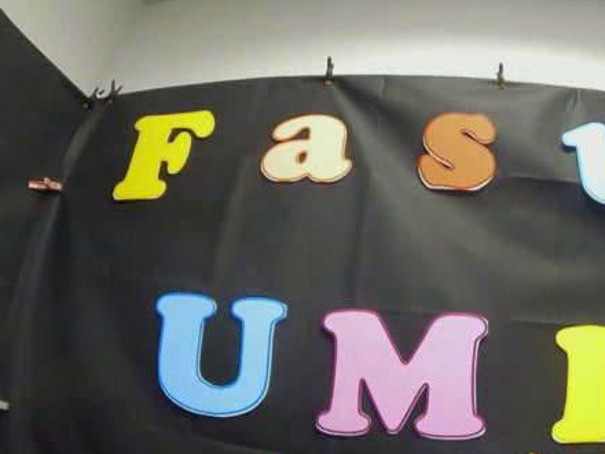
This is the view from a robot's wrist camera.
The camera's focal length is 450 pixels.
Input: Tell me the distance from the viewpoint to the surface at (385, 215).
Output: 101.6 centimeters
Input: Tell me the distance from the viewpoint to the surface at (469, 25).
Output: 200.1 centimeters
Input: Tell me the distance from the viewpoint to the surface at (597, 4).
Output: 197.4 centimeters
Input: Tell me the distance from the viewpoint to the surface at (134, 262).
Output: 110.5 centimeters
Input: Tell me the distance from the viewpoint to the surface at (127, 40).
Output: 251.8 centimeters
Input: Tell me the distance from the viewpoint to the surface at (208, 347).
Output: 95.7 centimeters
